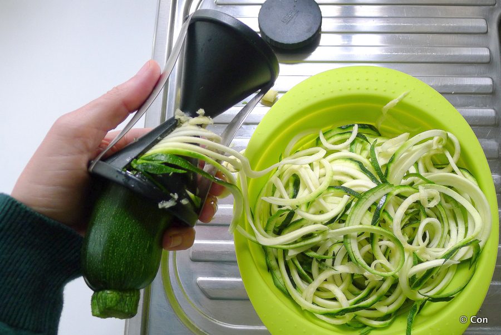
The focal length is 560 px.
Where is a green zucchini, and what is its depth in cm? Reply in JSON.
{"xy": [121, 249], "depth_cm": 36.9}
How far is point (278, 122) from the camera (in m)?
0.434
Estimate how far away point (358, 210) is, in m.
0.402
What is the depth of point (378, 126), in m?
0.459
